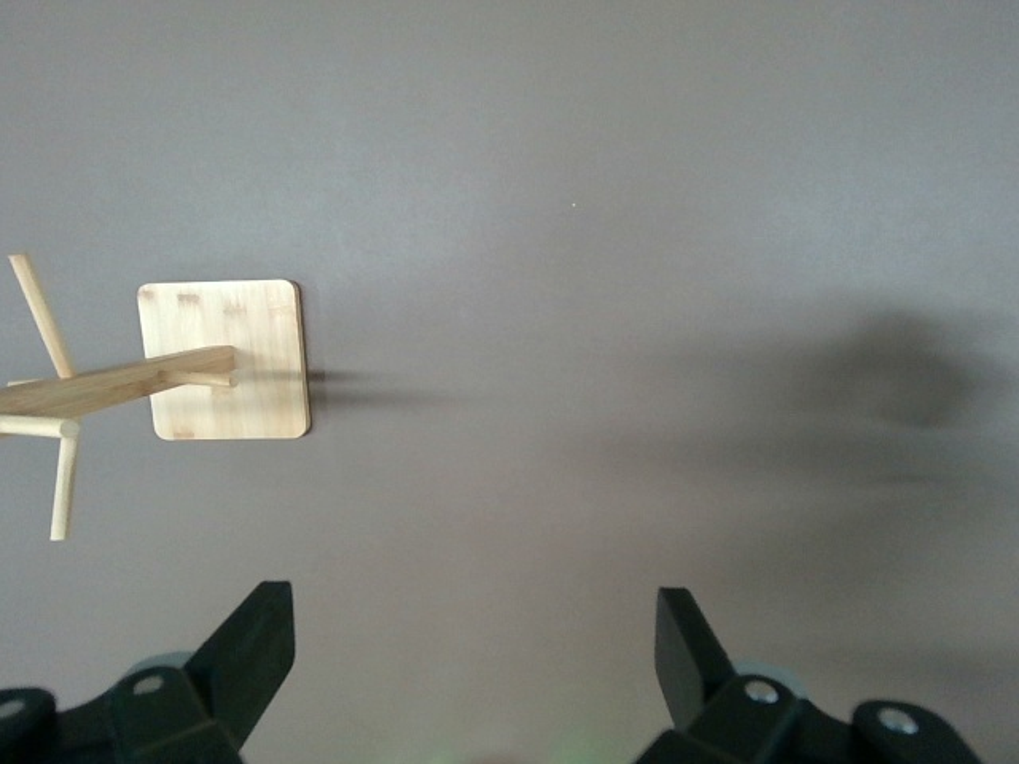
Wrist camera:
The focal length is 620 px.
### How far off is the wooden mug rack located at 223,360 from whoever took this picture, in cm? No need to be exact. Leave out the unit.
59

